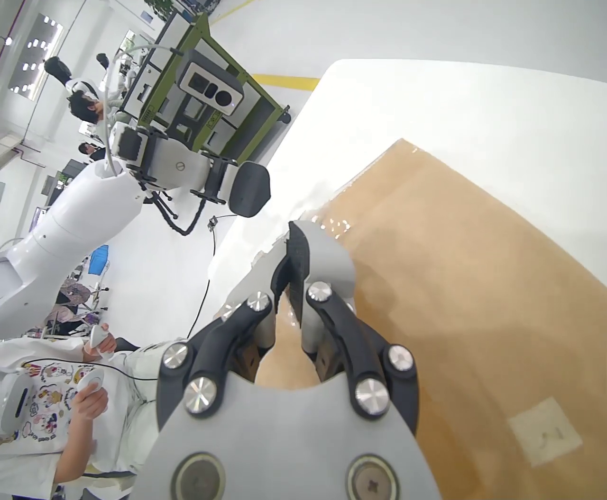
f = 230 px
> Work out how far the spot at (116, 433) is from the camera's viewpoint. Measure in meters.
0.67 meters.
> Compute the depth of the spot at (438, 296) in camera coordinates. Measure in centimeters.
11 centimeters.
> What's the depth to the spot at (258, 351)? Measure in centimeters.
8 centimeters.
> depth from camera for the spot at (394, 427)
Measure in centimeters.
5 centimeters.
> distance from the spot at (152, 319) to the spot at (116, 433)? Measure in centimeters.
158 centimeters.
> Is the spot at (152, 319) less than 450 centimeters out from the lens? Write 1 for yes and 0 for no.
1
